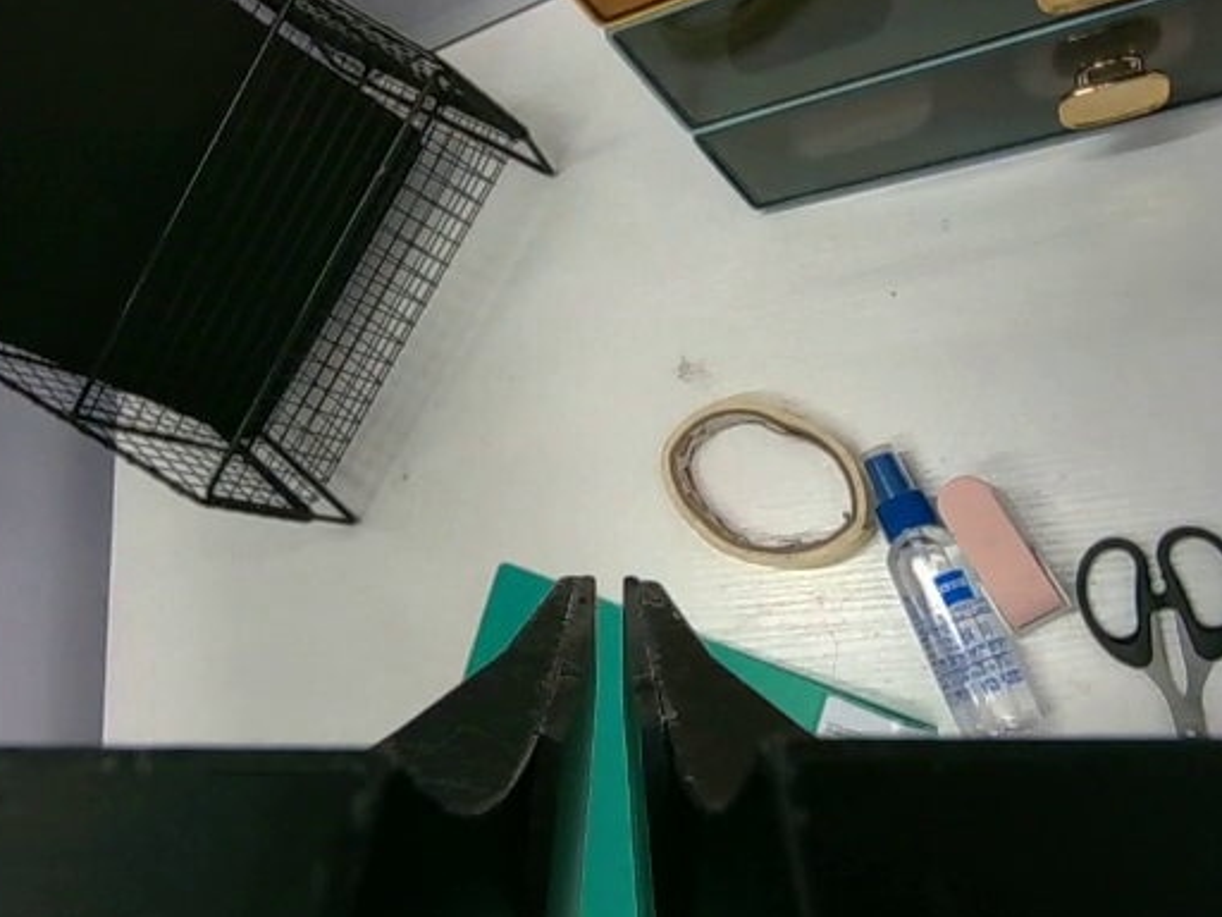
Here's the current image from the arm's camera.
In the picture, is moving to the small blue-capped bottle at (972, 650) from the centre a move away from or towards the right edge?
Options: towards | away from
towards
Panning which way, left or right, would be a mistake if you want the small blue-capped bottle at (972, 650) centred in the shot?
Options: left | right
left
